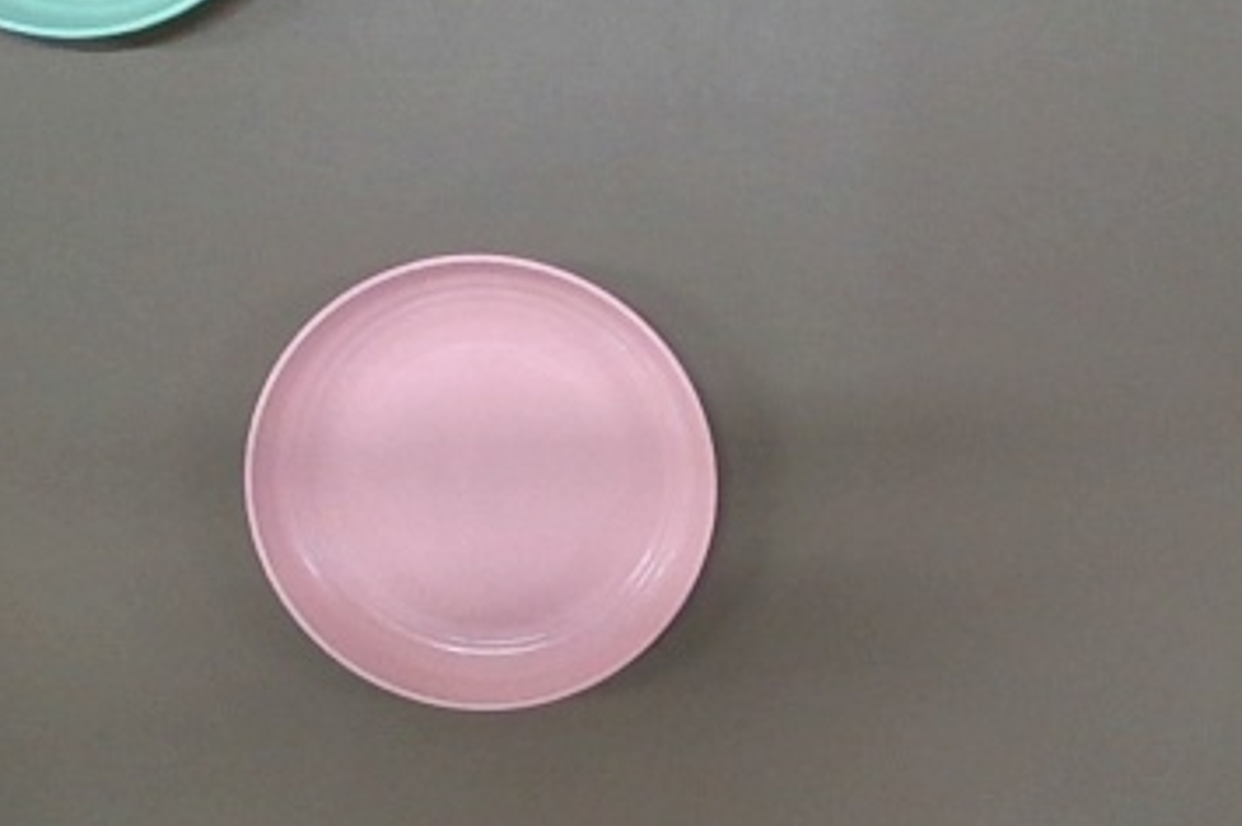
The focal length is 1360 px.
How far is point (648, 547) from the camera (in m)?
0.589
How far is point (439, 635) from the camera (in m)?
0.600
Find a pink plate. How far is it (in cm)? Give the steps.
Pixel: (477, 484)
Opposite edges: (246, 483), (718, 483)
Apparent size = 718 − 246 = 472 px
Actual size ≈ 19.9 cm
Distance from the camera = focal length × actual size / apparent size = 1360 × 19.9 / 472 = 57.3 cm
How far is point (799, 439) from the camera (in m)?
0.593
